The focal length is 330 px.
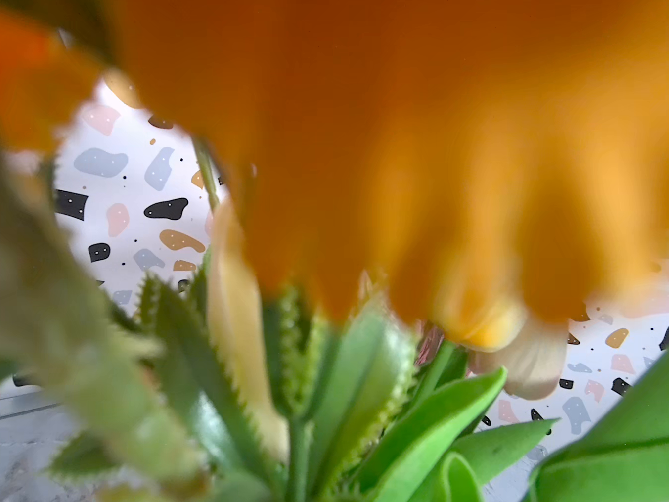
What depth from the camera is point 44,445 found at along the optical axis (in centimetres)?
26.8

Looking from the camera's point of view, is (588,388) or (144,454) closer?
(144,454)

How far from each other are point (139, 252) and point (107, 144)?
11.5 centimetres

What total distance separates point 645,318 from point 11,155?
77.8 cm

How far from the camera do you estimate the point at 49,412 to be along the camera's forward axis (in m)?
0.297

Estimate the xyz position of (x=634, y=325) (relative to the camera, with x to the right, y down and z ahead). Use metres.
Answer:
(0.469, 0.113, 0.611)

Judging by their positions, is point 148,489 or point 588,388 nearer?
point 148,489

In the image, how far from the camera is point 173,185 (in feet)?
1.130

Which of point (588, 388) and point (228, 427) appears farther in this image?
point (588, 388)

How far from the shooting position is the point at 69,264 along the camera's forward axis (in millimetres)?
34

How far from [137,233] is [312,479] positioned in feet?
1.168

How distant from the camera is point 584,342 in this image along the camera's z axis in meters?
0.638

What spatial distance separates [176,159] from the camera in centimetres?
33.5

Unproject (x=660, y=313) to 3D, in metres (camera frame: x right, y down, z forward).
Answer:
(0.493, 0.092, 0.598)

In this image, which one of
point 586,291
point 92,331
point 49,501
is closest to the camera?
point 92,331

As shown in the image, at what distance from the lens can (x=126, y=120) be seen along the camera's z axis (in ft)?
0.922

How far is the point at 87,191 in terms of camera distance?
0.907 feet

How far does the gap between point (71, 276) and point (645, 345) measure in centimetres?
78.5

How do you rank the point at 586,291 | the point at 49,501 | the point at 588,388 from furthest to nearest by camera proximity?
the point at 588,388, the point at 49,501, the point at 586,291

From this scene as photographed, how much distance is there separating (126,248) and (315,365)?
0.359 metres

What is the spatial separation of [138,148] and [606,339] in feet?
2.458

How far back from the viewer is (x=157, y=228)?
1.144 ft

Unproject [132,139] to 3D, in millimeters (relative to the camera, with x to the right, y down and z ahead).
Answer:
(-193, -99, 292)
